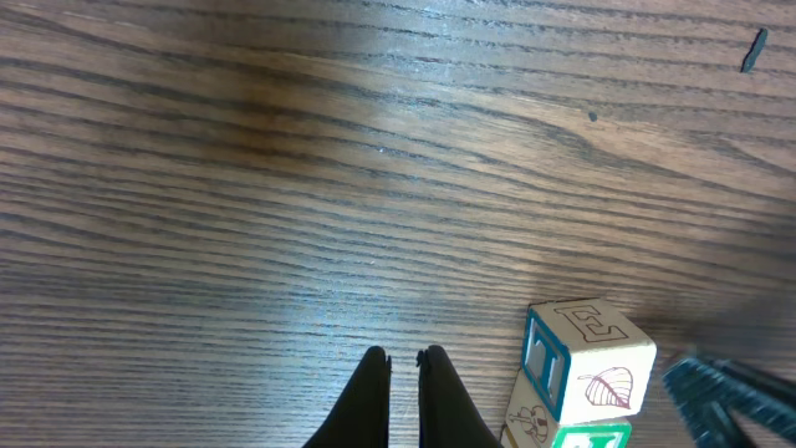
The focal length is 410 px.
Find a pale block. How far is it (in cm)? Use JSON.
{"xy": [587, 350], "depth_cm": 12.6}
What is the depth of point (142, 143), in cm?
11.1
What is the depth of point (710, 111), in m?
0.14
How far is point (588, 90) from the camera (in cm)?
12.6
